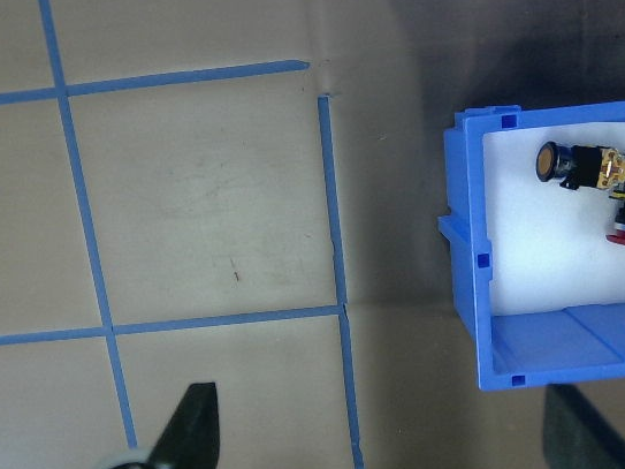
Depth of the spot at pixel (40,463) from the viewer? 59.5 centimetres
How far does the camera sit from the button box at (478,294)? 37.9 centimetres
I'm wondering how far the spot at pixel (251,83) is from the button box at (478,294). 27.4 centimetres
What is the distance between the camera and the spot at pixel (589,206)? 47.1 centimetres
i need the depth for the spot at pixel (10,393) 57.7 centimetres
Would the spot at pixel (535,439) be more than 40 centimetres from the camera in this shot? yep
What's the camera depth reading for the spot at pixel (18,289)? 54.8 centimetres
